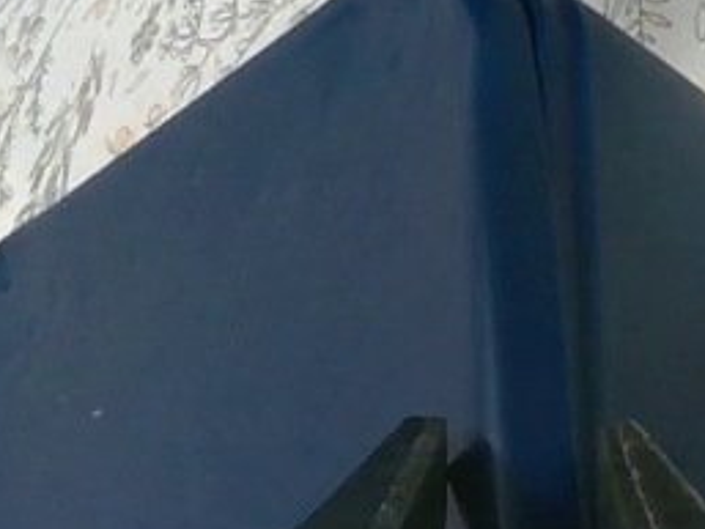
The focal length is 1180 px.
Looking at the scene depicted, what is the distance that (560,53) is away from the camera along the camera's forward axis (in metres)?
0.170

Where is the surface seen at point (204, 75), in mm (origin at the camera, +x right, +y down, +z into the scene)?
(-45, -59, 384)

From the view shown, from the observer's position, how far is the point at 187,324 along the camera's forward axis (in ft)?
0.705

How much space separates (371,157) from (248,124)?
41 mm

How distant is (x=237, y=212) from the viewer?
212mm

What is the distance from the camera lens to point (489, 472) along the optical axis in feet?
0.477

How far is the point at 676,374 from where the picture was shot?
6.53 inches

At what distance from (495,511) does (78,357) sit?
127 millimetres

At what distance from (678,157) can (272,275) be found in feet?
0.225

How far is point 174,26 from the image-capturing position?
41.0 cm

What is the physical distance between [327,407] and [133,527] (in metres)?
0.057

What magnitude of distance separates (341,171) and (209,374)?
0.043m

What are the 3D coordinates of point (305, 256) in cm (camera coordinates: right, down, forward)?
(-0.7, -0.1, 19.0)

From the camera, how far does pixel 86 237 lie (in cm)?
25.9

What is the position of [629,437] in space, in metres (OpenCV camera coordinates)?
(0.031, 0.020, 0.130)

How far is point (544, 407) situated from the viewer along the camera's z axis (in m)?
0.147

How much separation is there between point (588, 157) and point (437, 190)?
0.86 inches

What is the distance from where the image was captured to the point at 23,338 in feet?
0.889
